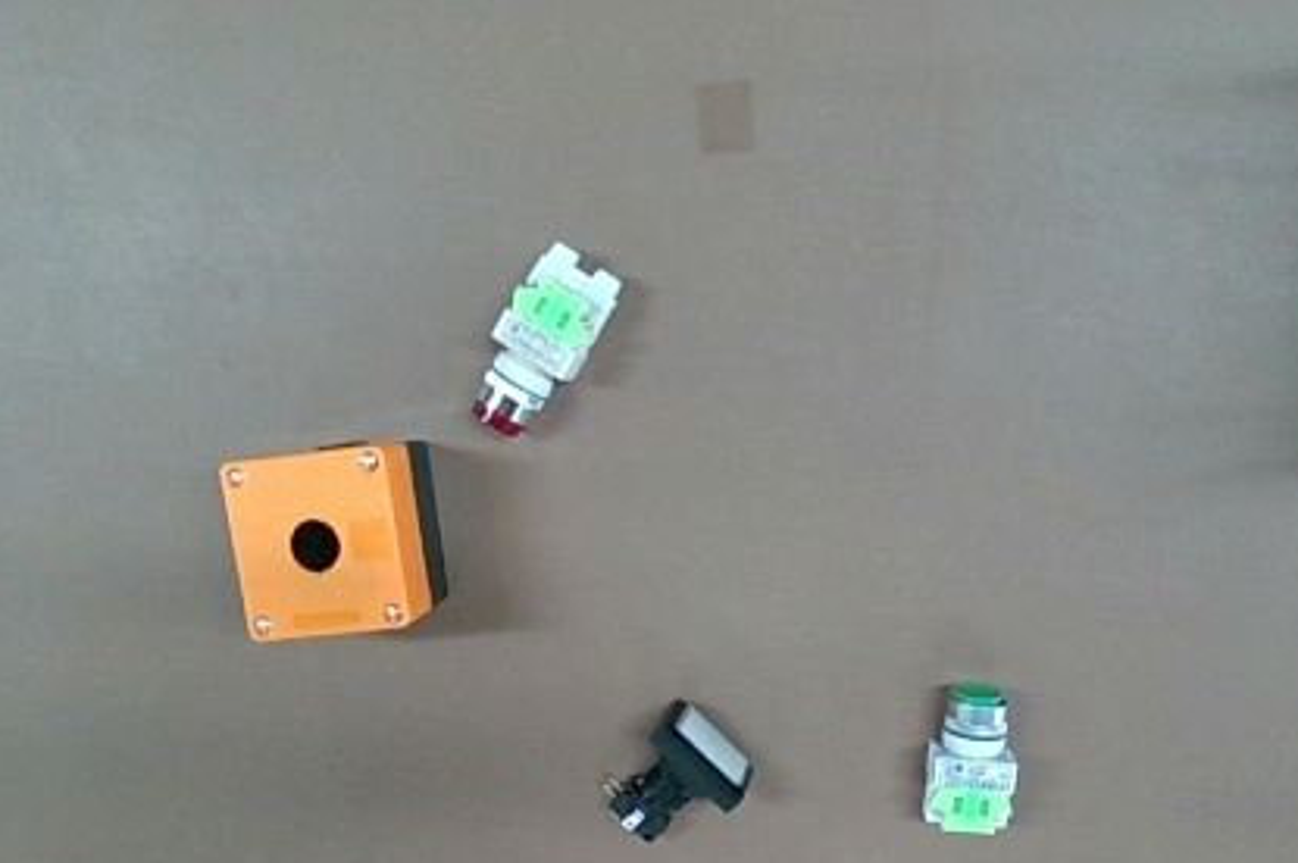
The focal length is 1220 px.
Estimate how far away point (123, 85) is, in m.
0.535
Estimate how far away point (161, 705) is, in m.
0.591
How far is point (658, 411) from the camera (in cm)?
54.9
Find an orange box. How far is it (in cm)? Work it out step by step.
Position in the image: (336, 542)
Opposite edges: (237, 555), (435, 527)
Size in pixels = √((435 - 237)² + (555 - 527)²) = 200 px
Physical size ≈ 8.3 cm
Distance from the camera = focal length × physical size / size in pixels = 1220 × 8.3 / 200 = 50.6 cm
